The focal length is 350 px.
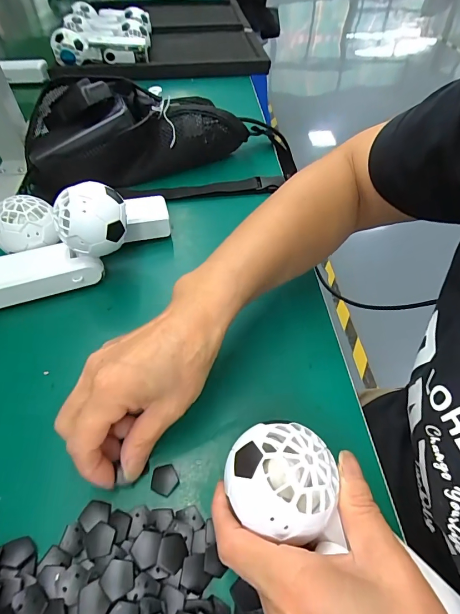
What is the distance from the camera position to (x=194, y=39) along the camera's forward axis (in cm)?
87.3

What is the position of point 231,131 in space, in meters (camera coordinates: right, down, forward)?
(0.003, -0.227, 0.455)

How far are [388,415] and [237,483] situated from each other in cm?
21.1

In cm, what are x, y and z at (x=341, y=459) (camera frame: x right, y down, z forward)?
(6.4, 8.7, 20.1)

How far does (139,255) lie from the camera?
1.240 ft

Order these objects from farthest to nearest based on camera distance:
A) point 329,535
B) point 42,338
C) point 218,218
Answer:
point 218,218 > point 42,338 > point 329,535

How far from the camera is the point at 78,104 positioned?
0.397 m

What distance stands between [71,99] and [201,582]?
0.474m

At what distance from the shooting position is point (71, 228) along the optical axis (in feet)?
0.957

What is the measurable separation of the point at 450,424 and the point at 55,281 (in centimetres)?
32.1

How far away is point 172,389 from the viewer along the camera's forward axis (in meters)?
0.219

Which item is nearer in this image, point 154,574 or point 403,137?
point 154,574

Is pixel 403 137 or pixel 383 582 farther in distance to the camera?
pixel 403 137

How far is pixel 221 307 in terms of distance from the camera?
23.9 centimetres

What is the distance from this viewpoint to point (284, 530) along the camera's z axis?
6.87 inches

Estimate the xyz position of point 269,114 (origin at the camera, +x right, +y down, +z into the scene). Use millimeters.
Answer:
(248, -1218, 2234)

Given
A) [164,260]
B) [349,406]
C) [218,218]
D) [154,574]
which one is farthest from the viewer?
[218,218]

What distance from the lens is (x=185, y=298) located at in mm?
243

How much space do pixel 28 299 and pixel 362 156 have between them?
1.039ft

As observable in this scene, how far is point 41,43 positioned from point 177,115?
45.1 centimetres

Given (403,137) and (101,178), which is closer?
(403,137)

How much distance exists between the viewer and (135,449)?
0.757 feet

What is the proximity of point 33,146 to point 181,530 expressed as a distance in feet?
1.635
